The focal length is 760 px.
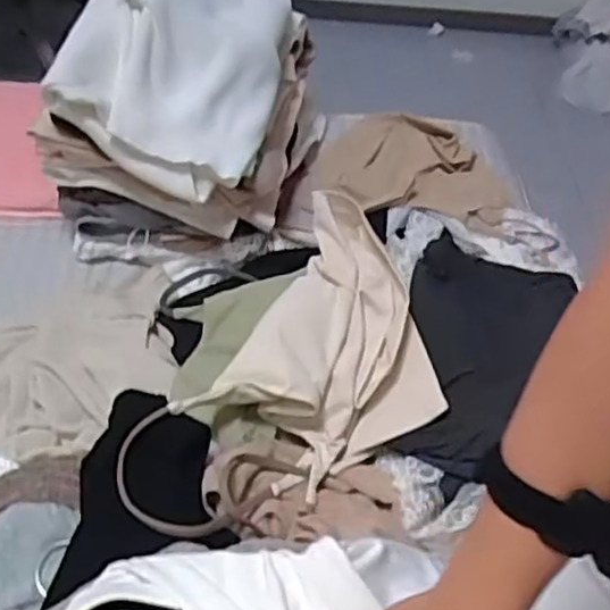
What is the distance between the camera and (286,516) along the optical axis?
656 mm

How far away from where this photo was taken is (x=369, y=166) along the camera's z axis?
1.05 metres

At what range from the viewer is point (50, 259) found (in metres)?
0.92

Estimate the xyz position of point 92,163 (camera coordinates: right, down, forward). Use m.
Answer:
(-0.238, -0.159, 0.844)

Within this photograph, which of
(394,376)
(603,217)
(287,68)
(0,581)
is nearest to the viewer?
(0,581)

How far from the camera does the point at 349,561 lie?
0.55m

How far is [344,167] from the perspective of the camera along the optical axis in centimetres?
105.1

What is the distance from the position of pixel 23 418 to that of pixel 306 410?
27.8 centimetres

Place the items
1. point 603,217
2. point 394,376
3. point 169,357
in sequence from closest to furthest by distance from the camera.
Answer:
point 394,376 → point 169,357 → point 603,217

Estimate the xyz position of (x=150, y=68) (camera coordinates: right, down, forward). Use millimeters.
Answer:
(-175, -267, 849)

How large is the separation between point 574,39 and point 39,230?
1.63 metres

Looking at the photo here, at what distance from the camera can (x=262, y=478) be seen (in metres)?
0.68

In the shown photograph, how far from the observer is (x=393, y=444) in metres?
0.71

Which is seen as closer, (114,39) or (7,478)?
(7,478)

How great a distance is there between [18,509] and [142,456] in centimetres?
11.7

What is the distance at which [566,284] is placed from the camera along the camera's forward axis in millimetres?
836

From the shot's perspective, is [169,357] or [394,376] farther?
[169,357]

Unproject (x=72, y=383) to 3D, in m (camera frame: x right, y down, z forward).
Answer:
(-0.230, 0.077, 0.750)

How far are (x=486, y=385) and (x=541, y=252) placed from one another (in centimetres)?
32.5

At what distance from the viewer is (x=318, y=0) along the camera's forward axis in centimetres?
197.5

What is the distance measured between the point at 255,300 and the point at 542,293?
0.30 m

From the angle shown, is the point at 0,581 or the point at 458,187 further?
the point at 458,187

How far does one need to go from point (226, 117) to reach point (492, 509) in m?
0.57
